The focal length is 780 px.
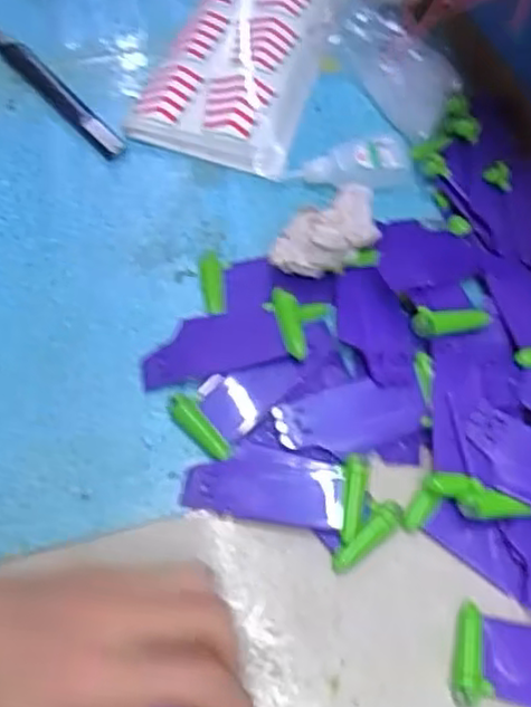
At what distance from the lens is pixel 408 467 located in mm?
412

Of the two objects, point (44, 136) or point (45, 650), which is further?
point (44, 136)

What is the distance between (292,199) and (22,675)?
300 millimetres

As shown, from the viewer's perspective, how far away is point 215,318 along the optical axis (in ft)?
1.43

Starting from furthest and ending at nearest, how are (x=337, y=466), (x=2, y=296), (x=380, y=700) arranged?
(x=2, y=296) > (x=337, y=466) > (x=380, y=700)

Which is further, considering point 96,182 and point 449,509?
point 96,182

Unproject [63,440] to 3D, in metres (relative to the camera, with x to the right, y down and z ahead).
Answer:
(-0.104, 0.044, 0.407)

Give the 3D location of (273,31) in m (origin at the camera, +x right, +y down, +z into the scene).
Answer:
(0.005, -0.215, 0.509)

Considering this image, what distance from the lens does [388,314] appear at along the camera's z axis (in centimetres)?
42.7

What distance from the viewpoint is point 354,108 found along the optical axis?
504 mm

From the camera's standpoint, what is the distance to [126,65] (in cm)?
51.8

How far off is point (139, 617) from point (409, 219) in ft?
0.91

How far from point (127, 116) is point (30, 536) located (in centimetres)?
26.1

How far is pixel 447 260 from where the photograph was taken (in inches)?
17.46

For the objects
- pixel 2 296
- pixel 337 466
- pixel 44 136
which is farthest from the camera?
pixel 44 136

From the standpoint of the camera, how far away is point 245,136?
475mm

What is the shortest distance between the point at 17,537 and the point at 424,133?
0.33 metres

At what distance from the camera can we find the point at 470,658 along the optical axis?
363 mm

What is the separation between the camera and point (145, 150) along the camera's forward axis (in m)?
0.49

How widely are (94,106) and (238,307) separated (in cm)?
17.6

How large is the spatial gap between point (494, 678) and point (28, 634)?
0.21 metres

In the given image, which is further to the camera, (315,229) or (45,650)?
(315,229)

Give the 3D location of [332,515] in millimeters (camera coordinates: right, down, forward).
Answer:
(33, 79, 388)
